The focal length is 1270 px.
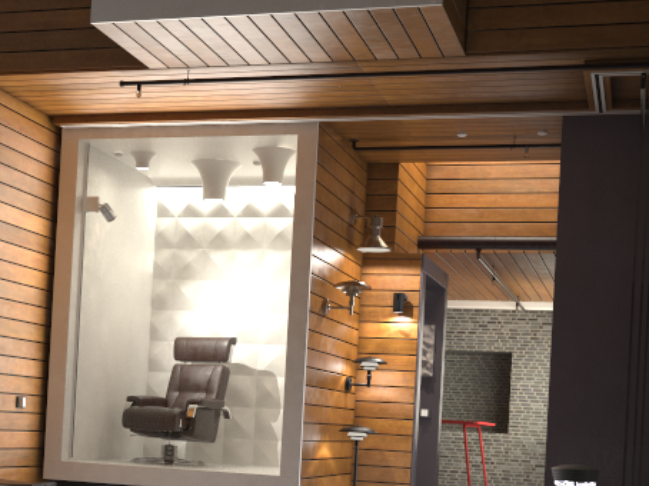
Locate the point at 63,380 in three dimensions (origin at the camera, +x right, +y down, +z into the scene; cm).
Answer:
(-197, 103, 944)

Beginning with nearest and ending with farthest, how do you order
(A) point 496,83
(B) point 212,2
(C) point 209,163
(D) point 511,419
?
(B) point 212,2
(A) point 496,83
(C) point 209,163
(D) point 511,419

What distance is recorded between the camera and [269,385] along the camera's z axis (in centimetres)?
1077

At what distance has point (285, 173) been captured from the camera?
1071 centimetres

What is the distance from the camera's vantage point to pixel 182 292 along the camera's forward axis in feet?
36.3

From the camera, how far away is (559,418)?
8.68 m

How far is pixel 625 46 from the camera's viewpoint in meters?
7.56

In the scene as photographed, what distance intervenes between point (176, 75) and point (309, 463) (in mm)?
2938

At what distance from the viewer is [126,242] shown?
417 inches

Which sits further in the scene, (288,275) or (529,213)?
(529,213)

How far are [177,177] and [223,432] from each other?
2.24 metres

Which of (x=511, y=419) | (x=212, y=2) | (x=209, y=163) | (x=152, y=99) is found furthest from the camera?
(x=511, y=419)

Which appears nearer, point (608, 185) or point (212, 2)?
point (212, 2)

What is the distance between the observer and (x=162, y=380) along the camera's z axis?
11.0 metres

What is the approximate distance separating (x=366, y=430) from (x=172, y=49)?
328 centimetres

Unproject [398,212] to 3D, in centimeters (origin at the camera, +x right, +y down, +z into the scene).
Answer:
(61, -25, 1091)

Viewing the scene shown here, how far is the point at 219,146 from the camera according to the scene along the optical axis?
32.0 ft

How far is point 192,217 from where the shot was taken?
11.2m

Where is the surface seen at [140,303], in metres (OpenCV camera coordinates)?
(-1.59, 0.52, 10.90)

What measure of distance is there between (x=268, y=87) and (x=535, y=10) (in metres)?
1.86

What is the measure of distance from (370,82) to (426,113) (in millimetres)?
674

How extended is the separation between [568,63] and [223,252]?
4.11 meters

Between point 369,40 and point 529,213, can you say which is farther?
point 529,213
